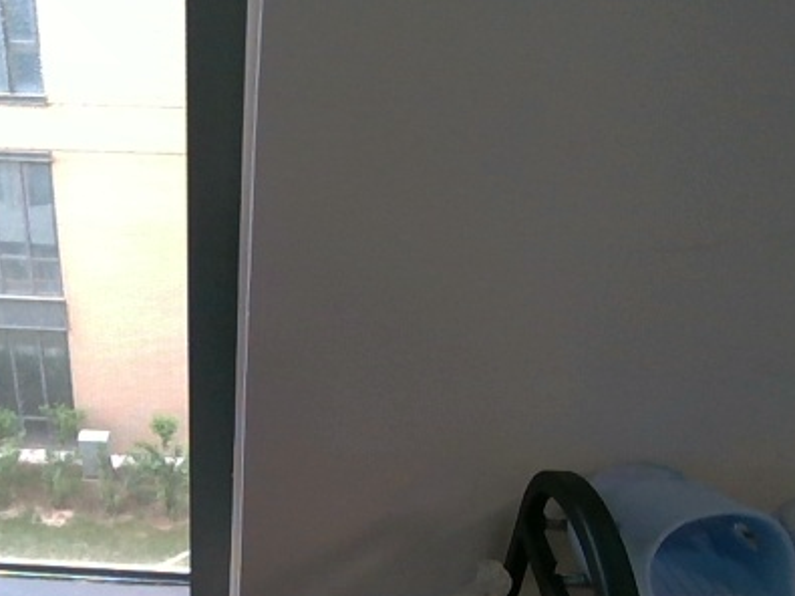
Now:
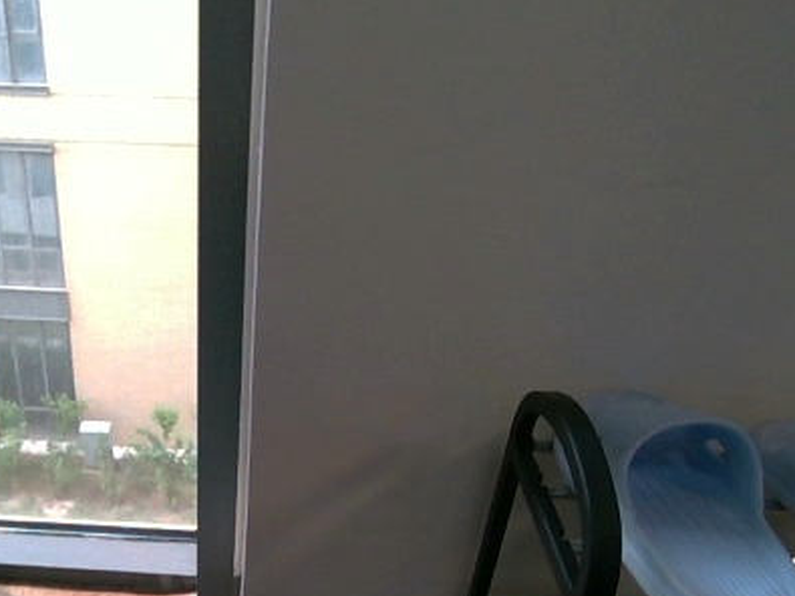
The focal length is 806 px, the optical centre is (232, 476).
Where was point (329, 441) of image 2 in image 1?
[322, 498]
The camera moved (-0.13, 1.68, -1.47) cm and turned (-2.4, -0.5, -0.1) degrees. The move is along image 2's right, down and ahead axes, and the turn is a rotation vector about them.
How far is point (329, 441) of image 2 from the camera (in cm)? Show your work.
Same point in image 1: (322, 498)
Lens distortion: small
With the camera's turn undone = (322, 498) rotated by (2.4, 0.5, 0.1) degrees = (329, 464)
Disparity in y = 464 - 441 = 23 px
Pixels from centre = 464 - 476 = -12 px
Depth = (focal length × move down - pixels from centre × move ahead) / disparity = (806 × 1.68 - (-12) × (-1.47)) / 23 = (1354.08 - 17.64) / 23 = 1336.44 / 23 = 58.1 cm
